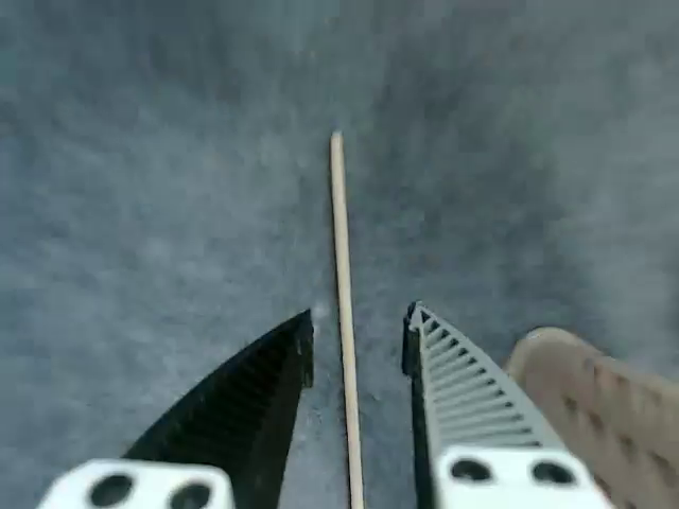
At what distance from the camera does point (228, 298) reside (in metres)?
0.206

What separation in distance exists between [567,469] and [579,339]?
0.158m

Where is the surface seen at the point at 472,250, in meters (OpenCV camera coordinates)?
(0.059, -0.002, 0.212)

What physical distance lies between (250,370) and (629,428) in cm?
12.0

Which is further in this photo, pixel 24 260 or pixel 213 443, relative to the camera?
pixel 24 260

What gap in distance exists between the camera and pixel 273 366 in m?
0.111

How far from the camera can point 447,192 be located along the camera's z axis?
210 millimetres

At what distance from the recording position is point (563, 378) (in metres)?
0.189

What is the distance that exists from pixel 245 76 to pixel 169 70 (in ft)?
0.104

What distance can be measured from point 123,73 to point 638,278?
0.794ft

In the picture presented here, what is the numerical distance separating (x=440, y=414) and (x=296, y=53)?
16.8 centimetres

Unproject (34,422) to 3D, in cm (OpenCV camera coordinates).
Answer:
(-13.0, 7.1, 20.4)

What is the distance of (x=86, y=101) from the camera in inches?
7.87

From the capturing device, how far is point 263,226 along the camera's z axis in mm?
205

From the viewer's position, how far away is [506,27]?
0.694 feet

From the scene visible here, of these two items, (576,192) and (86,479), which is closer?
(86,479)

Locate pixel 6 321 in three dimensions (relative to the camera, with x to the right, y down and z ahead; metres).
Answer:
(-0.139, 0.028, 0.201)

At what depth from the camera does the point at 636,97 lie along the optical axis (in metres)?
0.216

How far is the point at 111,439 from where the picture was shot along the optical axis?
20.6cm

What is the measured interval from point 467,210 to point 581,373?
7.9 centimetres

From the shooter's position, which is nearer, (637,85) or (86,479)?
(86,479)
